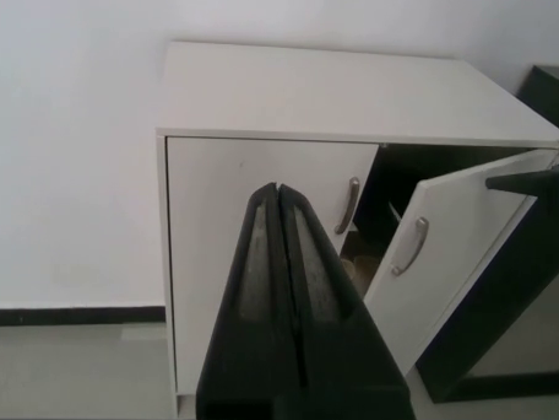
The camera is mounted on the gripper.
The spot at pixel (164, 41) is how far from the camera (cm)? Say it as you would aloud. Sixty-five centimetres.
The spot at pixel (139, 27) is how far from the camera (cm)? Say it as you would aloud. Sixty-four centimetres.
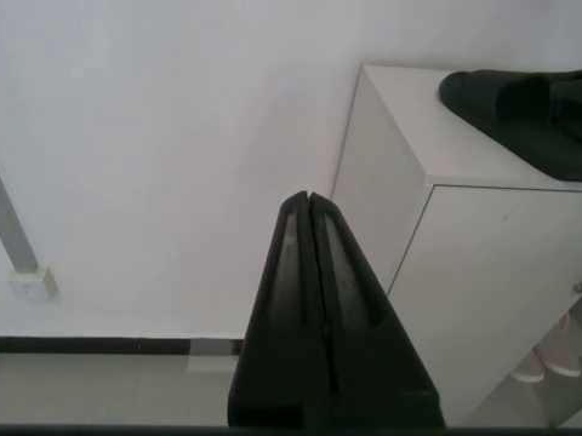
The spot at pixel (184, 145) is how far from the camera (cm)? Say it as you would aloud. Sixty-five centimetres.
The spot at pixel (260, 182) is how far from the camera (cm)? Say it as you would aloud. Seventy centimetres.
